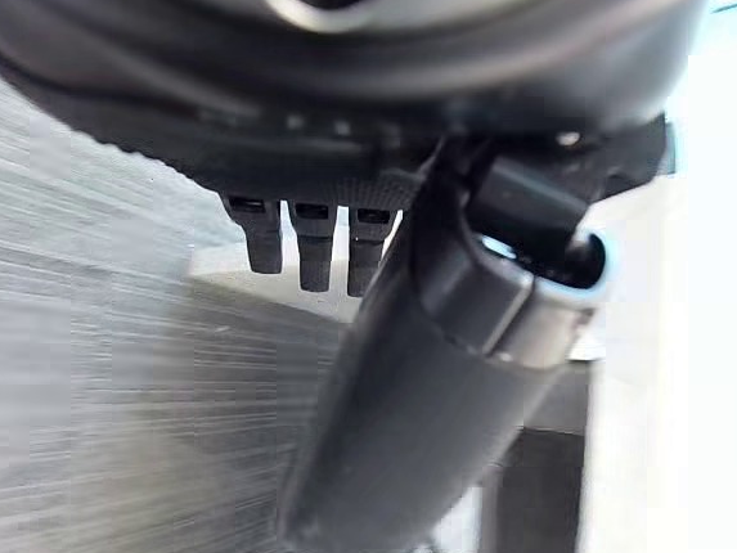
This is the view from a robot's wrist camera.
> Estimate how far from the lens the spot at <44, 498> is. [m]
0.625 m
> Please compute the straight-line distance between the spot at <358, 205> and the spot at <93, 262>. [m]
0.803 m
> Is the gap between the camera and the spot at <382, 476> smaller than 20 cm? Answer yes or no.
yes
